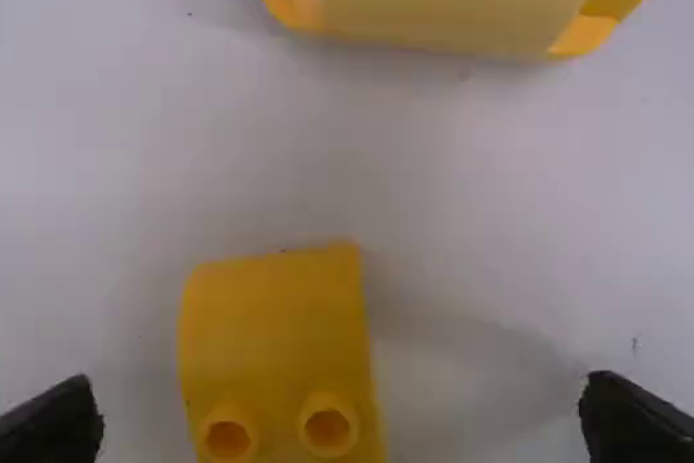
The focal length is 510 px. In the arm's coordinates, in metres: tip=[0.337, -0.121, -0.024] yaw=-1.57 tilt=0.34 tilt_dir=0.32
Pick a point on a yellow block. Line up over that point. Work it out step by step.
Yellow block: pixel (273, 336)
Spot straight below the gripper: (341, 402)
Offset right in the picture ≈ -0.010 m
Offset up in the picture ≈ 0.016 m
Picture right, in the arm's axes = (cos(yaw), sin(yaw)) = (cos(-1.57), sin(-1.57)) = (0.001, -1.000)
Picture up, in the arm's axes = (-sin(yaw), cos(yaw)) = (1.000, 0.001)
Move = offset right · picture right + offset up · picture up = -0.010 · (0.001, -1.000) + 0.016 · (1.000, 0.001) = (0.016, 0.010) m
New position = tip + move = (0.337, -0.121) + (0.016, 0.010) = (0.353, -0.111) m
Distance to move = √(0.016² + 0.010²) = 0.019 m
Lined up already (within 0.02 m)? 0.019 < 0.02, so yes
